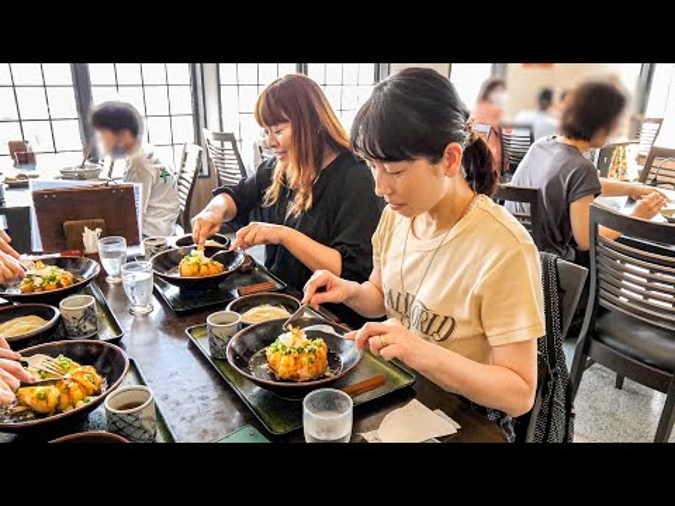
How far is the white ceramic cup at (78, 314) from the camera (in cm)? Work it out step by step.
Endpoints: (78, 294), (78, 339)
Real size ~ 11.4 cm
Apparent size = 339 - 294 = 45 px
Focal length ~ 500 px
Depth = focal length * real size / apparent size = 500 * 11.4 / 45 = 126.7 cm
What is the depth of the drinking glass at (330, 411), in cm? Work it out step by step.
Endpoints: (327, 387), (327, 442)
Real size ~ 9.4 cm
Apparent size = 442 - 387 = 55 px
Depth = focal length * real size / apparent size = 500 * 9.4 / 55 = 85.5 cm
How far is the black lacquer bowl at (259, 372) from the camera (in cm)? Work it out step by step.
Endpoints: (228, 363), (362, 352)
Real size ~ 31.3 cm
Apparent size = sqrt((362 - 228)**2 + (363 - 352)**2) = 134 px
Depth = focal length * real size / apparent size = 500 * 31.3 / 134 = 116.8 cm
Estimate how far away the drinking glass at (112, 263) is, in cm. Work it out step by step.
Endpoints: (112, 236), (112, 283)
Real size ~ 15.4 cm
Apparent size = 283 - 236 = 47 px
Depth = focal length * real size / apparent size = 500 * 15.4 / 47 = 163.8 cm
